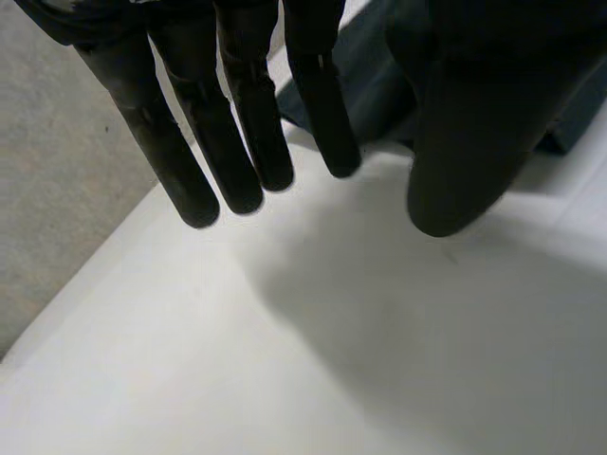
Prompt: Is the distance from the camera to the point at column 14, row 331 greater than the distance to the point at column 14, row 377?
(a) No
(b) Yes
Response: (b)

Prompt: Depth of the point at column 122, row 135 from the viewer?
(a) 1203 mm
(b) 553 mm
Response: (b)

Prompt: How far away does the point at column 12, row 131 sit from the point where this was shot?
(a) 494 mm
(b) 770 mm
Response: (a)

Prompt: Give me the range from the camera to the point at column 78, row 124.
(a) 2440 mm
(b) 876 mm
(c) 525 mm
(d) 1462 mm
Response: (c)

